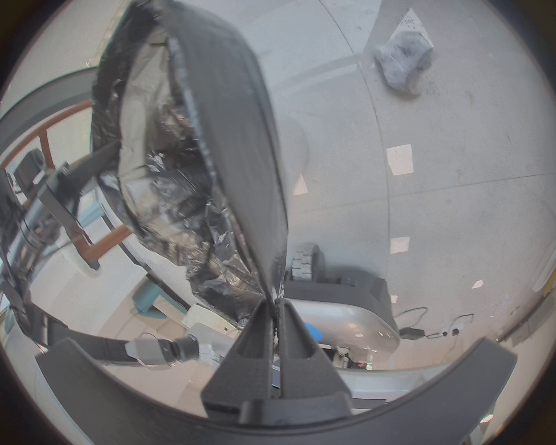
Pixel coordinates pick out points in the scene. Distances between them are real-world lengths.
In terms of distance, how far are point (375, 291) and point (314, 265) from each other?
18.2 cm

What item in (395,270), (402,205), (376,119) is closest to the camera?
(376,119)

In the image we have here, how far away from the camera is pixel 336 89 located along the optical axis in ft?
0.735

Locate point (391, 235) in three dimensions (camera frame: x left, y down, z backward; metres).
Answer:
(-0.323, 0.036, -0.359)

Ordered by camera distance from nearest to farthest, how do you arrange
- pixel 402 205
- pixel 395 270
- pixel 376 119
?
1. pixel 376 119
2. pixel 402 205
3. pixel 395 270

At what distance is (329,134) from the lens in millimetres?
282

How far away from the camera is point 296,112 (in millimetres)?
277

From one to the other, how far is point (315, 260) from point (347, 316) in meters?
0.172

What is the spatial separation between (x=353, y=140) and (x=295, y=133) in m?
0.127

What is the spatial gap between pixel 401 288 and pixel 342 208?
0.444m

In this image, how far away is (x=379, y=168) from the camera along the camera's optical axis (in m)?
0.283

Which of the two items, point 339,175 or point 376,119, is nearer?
point 376,119

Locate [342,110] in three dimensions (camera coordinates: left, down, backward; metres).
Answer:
(-0.132, -0.225, -0.245)

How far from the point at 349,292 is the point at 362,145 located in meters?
0.313

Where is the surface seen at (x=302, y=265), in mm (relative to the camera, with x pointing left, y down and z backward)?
(-67, 113, -389)

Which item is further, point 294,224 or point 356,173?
point 294,224

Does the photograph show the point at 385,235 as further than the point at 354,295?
Yes

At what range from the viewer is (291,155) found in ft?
1.105

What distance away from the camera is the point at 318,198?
0.377m

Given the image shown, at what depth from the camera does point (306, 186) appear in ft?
1.211

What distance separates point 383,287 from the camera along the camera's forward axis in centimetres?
36.7

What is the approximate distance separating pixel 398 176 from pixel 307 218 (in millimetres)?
257

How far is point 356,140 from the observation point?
270 mm
